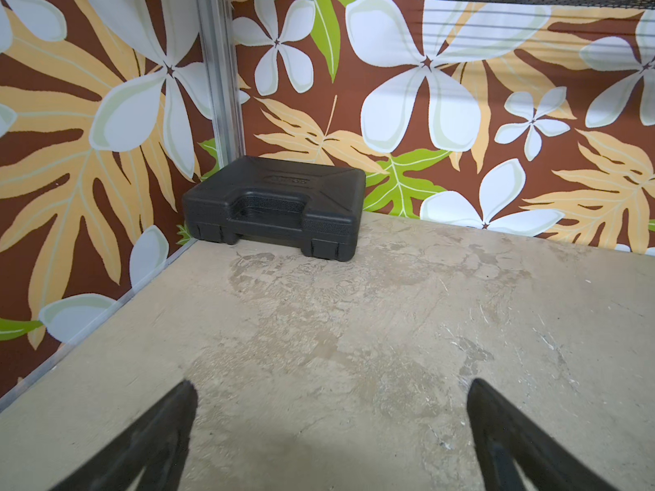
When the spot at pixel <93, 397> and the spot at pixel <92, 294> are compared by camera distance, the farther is the spot at pixel <92, 294>.
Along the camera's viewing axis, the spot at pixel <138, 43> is 0.32 meters out.
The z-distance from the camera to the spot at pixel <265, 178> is 0.41 meters.
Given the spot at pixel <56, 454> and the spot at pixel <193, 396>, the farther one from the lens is the spot at pixel <56, 454>.
